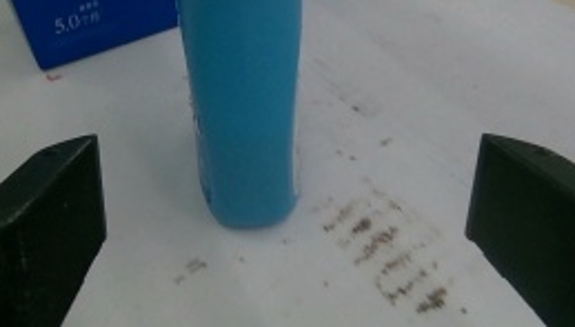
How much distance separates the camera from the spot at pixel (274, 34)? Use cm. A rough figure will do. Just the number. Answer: 16
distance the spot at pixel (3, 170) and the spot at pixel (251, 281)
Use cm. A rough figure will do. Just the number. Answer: 16
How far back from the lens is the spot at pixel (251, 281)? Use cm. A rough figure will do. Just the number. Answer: 21
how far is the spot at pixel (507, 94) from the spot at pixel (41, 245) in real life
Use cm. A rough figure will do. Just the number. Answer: 29
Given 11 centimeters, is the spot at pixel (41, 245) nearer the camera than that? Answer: Yes
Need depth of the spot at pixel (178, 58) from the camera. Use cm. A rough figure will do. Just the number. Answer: 33
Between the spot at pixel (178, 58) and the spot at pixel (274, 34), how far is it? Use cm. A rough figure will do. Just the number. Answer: 19
